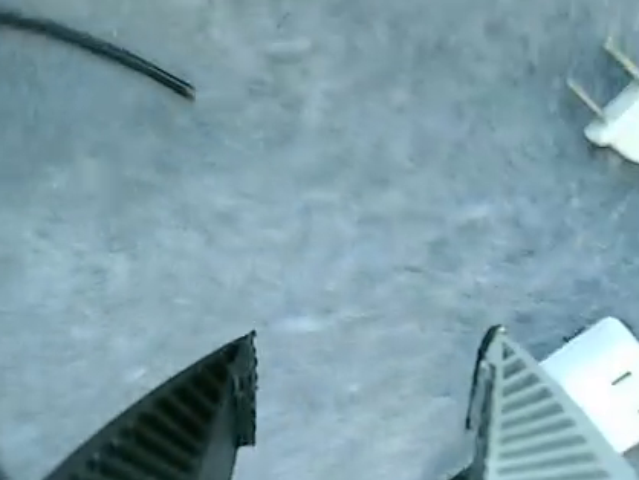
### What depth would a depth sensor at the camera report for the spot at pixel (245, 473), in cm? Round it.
Somewhere near 23 centimetres.

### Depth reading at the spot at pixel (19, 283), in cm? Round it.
The depth is 22 centimetres.

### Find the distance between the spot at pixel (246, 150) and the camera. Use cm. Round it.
Looks like 21 centimetres.

